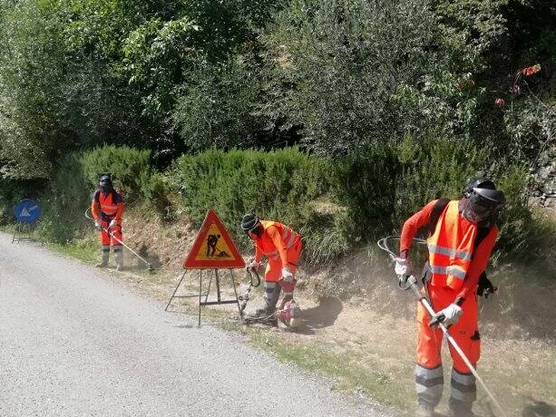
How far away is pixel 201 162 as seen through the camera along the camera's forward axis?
1206cm

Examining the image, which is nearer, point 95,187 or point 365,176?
point 365,176

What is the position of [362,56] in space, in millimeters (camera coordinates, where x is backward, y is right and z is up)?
(-9807, 1398, 2528)

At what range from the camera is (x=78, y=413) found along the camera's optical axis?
494 centimetres

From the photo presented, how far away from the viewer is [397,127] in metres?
9.78

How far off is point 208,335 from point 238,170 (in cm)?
413

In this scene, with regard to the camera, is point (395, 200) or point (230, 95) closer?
point (395, 200)

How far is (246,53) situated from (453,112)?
7.43 metres

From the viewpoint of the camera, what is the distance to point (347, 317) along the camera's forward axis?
8.19 metres

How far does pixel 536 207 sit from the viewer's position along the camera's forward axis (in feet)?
27.6

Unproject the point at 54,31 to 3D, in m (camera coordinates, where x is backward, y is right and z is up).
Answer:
(-18.26, -7.12, 5.66)

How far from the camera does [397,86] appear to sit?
901cm

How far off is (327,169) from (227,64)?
20.0 feet

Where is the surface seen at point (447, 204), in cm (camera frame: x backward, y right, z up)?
(-529, 151, 4)

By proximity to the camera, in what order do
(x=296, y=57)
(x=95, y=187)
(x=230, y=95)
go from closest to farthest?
(x=296, y=57), (x=230, y=95), (x=95, y=187)

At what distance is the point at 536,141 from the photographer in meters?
11.6

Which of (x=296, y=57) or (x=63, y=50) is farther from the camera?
(x=63, y=50)

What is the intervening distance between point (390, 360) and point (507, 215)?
7.50 ft

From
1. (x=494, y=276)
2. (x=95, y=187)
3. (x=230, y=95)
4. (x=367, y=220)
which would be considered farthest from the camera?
(x=95, y=187)

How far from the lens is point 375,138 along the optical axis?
9999 mm

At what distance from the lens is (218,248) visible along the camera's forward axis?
831 cm

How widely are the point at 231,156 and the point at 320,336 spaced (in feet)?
15.5

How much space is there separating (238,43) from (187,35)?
1.40 meters
